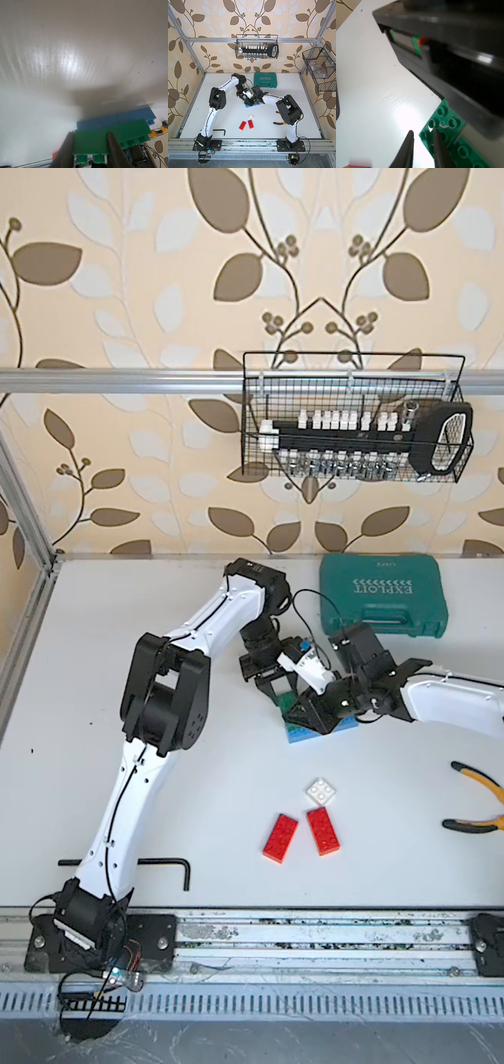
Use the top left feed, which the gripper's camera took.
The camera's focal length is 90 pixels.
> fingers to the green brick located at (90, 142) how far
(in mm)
15 millimetres
